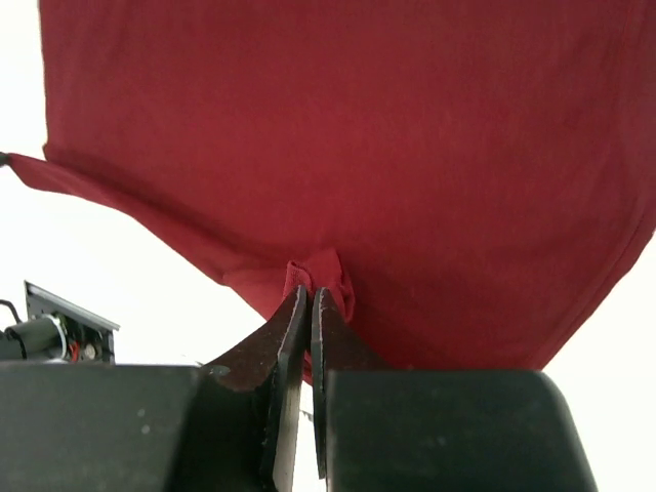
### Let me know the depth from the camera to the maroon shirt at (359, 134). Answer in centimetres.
Around 28.7 cm

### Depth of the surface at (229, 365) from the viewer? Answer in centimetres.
Around 7.8 cm

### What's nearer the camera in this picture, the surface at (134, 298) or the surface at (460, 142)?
The surface at (460, 142)

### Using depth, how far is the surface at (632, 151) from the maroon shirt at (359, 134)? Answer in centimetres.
Around 16.2 cm

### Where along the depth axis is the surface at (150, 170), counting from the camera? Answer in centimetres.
Around 41.7 cm

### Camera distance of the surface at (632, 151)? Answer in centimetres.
Around 21.0 cm

